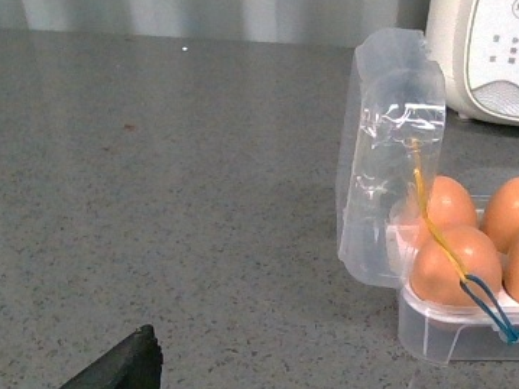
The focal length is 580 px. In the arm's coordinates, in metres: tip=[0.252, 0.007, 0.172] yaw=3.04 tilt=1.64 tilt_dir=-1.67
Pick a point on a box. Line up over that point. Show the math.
Box: at (503, 331)
Where the gripper would land: below the picture
Gap right in the picture ≈ 0.066 m
Gap up in the picture ≈ 0.132 m
Picture right, in the arm's axes = (cos(yaw), sin(yaw)) = (cos(3.04), sin(3.04)) = (-0.995, 0.101)
Picture up, in the arm's axes = (-sin(yaw), cos(yaw)) = (-0.101, -0.995)
Move = gap right × picture right + gap up × picture up = 0.066 × (-0.995, 0.101) + 0.132 × (-0.101, -0.995) = (-0.079, -0.125) m
New position = tip + move = (0.252, 0.007) + (-0.079, -0.125) = (0.173, -0.118) m
Distance to move = √((-0.079)² + (-0.125)²) = 0.148 m
Already lined up (within 0.02 m)? 0.148 ≥ 0.02, so no
